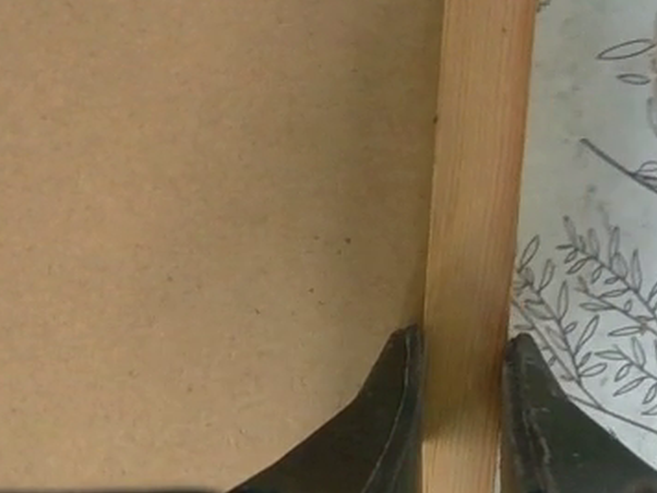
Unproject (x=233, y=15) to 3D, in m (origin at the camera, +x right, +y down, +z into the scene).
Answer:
(-0.017, -0.042, 0.150)

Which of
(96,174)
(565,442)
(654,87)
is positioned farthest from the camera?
(96,174)

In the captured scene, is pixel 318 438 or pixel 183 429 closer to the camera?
pixel 318 438

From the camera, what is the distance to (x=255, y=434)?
0.547 ft

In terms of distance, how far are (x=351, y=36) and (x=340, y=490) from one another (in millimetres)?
94

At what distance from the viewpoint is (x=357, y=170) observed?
0.15 meters

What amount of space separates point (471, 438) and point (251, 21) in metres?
0.09

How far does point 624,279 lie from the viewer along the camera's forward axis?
149 millimetres

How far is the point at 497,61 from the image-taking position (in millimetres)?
140

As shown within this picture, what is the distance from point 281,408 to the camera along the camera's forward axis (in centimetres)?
16.5

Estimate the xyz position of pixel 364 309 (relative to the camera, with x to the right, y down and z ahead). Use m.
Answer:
(0.008, 0.012, 0.158)

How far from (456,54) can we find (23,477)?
0.13 meters

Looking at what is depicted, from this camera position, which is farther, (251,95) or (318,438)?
(251,95)

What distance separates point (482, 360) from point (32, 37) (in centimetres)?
10.3

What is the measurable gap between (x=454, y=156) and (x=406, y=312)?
33 mm

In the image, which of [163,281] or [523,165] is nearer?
[523,165]

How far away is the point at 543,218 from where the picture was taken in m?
0.15

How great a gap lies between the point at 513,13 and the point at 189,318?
8.5 centimetres

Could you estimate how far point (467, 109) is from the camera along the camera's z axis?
142mm

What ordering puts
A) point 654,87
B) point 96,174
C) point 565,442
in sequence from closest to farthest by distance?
1. point 565,442
2. point 654,87
3. point 96,174

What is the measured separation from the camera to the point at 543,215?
0.15 m

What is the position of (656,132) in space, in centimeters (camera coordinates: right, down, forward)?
(6.2, -2.2, 14.3)

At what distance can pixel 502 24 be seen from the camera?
0.14 m
